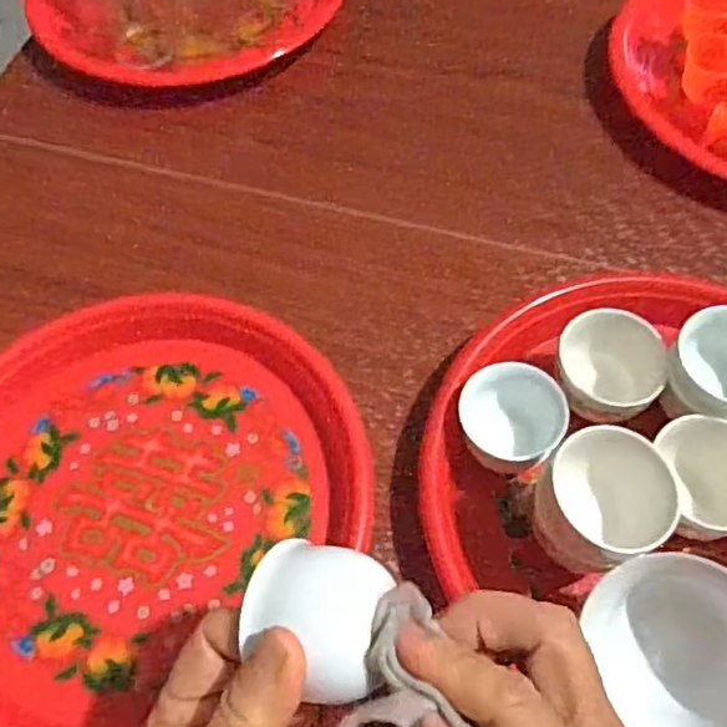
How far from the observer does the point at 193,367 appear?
44.1cm

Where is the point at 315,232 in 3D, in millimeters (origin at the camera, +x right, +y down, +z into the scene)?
(-32, -89, 492)

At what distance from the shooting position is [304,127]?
53.6 cm

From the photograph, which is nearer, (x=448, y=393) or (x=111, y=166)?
(x=448, y=393)

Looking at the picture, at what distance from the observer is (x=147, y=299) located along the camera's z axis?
44.1 cm

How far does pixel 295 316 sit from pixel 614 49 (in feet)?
1.037

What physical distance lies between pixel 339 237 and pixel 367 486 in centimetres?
18.3

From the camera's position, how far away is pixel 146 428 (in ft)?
1.392

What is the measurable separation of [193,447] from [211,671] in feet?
0.570

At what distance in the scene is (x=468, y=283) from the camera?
47.0 cm

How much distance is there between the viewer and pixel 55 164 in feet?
1.723

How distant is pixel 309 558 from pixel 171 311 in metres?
0.224

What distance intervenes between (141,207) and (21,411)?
0.547ft

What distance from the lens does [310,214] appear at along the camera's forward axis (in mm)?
499

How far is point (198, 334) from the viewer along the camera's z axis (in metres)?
0.442

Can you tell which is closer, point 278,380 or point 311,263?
point 278,380

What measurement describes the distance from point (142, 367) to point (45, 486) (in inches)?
3.24

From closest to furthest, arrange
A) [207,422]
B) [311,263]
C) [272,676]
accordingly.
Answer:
1. [272,676]
2. [207,422]
3. [311,263]

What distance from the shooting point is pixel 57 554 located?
0.394 meters

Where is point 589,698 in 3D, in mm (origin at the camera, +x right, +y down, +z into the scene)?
(70, 104, 235)

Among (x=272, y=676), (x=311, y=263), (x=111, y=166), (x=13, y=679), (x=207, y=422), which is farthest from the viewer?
(x=111, y=166)

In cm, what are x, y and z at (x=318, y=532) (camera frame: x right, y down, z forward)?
(-2.4, 8.8, 39.5)

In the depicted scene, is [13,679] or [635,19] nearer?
[13,679]
